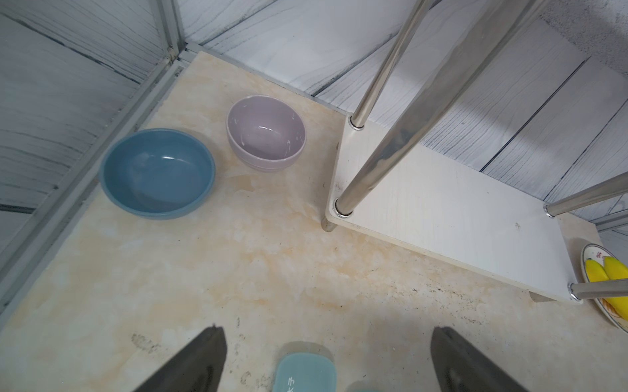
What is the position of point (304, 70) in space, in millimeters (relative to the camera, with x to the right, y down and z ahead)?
(-18, -232, 458)

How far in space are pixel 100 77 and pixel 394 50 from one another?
16.02 inches

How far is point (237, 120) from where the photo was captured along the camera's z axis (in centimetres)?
33.7

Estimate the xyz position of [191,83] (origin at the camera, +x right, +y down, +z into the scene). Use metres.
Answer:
(-0.206, -0.178, 0.395)

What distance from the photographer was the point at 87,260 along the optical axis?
253 millimetres

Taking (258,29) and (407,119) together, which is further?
(258,29)

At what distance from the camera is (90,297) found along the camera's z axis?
24.0 cm

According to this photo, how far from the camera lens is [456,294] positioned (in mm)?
375

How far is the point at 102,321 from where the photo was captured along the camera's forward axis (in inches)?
9.23

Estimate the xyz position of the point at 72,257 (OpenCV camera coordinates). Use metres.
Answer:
(-0.263, 0.063, 0.251)

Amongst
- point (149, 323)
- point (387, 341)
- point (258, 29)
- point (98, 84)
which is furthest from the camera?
point (258, 29)

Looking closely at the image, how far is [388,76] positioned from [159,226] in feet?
1.16

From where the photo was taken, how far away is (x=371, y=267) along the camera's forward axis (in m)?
0.35

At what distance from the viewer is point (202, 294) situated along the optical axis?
269mm

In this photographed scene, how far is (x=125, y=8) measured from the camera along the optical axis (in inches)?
13.76

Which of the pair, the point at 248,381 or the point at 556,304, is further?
the point at 556,304

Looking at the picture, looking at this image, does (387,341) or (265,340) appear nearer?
(265,340)

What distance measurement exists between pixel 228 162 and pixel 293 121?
119mm

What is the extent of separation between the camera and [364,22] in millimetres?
380

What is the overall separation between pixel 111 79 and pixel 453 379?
0.50 m

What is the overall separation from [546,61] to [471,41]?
40.2cm

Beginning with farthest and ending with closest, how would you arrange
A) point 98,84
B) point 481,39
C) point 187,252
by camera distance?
point 98,84, point 187,252, point 481,39

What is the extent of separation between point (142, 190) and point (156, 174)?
0.086ft
